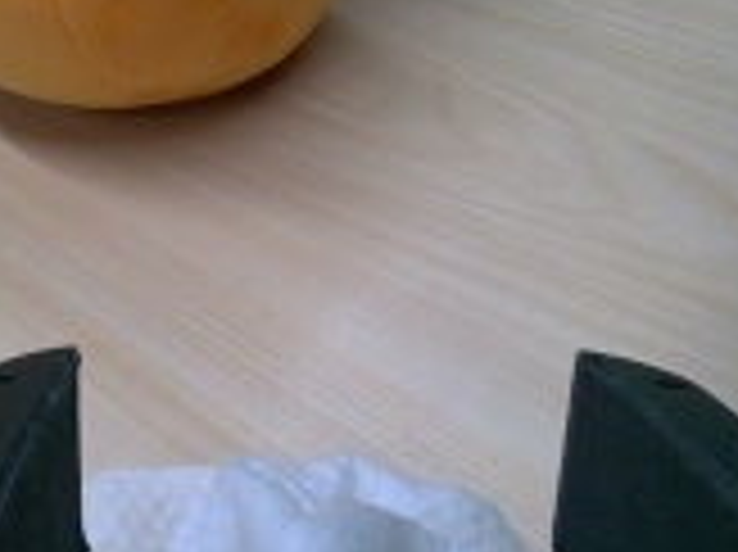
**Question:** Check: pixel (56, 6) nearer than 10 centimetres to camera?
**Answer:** No

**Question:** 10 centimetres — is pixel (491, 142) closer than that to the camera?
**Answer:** No

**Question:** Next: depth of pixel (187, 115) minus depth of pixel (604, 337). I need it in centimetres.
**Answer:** Around 6 centimetres deeper.

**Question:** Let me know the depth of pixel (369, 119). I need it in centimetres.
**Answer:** Looks like 26 centimetres.

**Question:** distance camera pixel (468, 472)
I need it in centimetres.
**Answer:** Estimated at 18 centimetres.

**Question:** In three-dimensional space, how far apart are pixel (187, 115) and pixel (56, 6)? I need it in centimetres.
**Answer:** About 6 centimetres.

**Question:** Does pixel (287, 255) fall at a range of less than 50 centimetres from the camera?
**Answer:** Yes

